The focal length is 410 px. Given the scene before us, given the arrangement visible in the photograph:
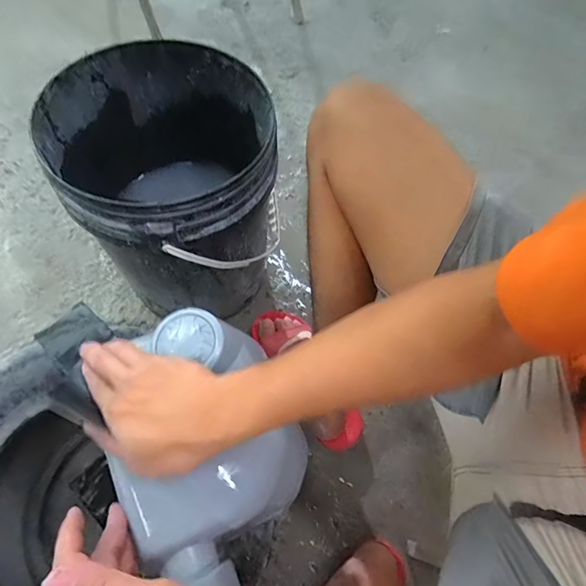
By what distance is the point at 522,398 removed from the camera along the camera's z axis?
368mm

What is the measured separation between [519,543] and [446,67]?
1.45 m

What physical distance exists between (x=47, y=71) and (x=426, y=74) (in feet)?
3.88

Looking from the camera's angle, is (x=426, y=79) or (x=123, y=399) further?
(x=426, y=79)

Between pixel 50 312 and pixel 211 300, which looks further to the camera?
pixel 50 312

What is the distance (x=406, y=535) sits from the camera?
0.64 metres

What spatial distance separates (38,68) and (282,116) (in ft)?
2.23

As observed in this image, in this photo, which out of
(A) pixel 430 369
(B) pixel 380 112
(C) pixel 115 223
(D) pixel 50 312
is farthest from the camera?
(D) pixel 50 312

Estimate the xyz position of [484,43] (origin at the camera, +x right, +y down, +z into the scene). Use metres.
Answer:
(0.595, -0.774, 1.269)

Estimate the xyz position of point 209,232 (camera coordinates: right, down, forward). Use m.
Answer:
(-0.103, -0.075, 0.507)

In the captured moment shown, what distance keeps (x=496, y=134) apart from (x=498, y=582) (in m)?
0.97

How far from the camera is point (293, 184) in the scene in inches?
37.08

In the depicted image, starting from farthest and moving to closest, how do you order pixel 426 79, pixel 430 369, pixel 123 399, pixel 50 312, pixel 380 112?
pixel 426 79 > pixel 50 312 > pixel 380 112 > pixel 123 399 > pixel 430 369

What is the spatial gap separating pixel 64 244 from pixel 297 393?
0.72m

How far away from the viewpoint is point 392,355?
0.29 metres

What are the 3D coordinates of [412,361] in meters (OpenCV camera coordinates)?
(0.085, 0.049, 0.289)

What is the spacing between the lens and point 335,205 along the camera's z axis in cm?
48.5

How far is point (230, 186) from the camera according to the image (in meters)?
0.46

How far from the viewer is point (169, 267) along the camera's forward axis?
1.862 ft

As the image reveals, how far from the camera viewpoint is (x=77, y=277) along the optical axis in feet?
2.61

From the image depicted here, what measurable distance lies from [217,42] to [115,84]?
2.242 ft

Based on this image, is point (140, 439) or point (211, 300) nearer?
point (140, 439)

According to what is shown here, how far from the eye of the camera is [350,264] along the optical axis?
1.667 feet
